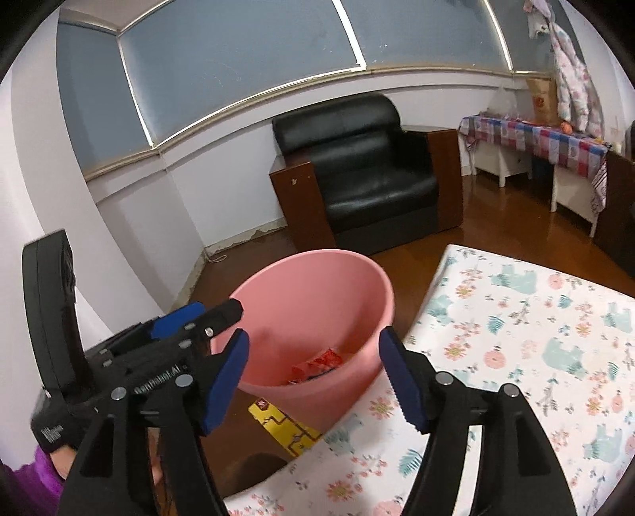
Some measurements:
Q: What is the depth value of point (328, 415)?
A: 9.9 in
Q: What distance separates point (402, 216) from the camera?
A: 42.4 in
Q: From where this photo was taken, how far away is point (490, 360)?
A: 7.1 in
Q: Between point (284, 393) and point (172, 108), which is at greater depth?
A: point (172, 108)
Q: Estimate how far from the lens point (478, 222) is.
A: 45.6 in
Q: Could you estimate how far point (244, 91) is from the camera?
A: 49.1 in
